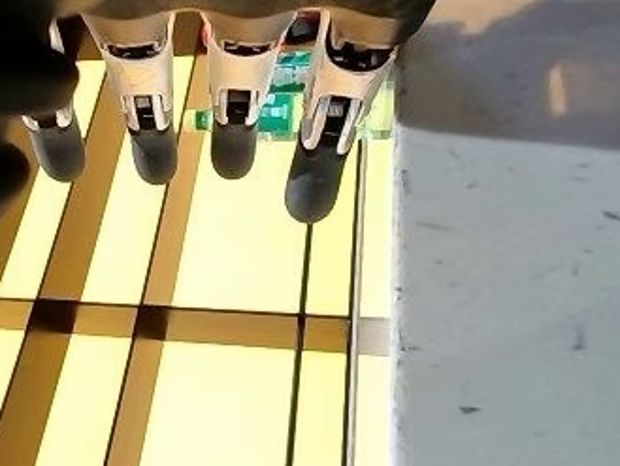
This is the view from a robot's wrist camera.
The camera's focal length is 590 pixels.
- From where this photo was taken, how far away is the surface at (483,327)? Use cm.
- roughly 8.8 cm
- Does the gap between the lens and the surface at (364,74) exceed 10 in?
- no
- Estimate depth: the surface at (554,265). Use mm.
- roughly 95 mm
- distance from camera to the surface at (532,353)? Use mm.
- roughly 86 mm
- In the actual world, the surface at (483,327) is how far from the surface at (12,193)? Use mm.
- roughly 64 mm
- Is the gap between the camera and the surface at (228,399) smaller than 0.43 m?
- no
